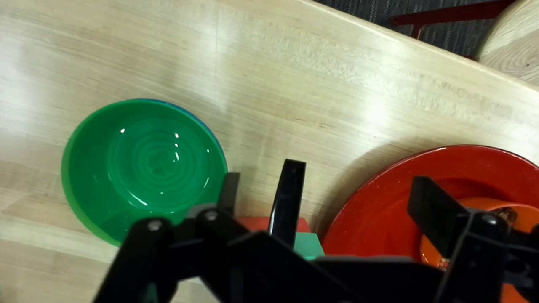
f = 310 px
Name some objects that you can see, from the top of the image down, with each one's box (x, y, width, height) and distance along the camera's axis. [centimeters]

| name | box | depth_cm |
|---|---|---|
| wooden stool | [475, 0, 64, 85] | 59.6 |
| green bowl | [61, 99, 166, 146] | 26.8 |
| red plate | [322, 145, 217, 116] | 30.4 |
| orange bowl | [420, 198, 119, 105] | 27.7 |
| green block | [294, 232, 31, 28] | 25.1 |

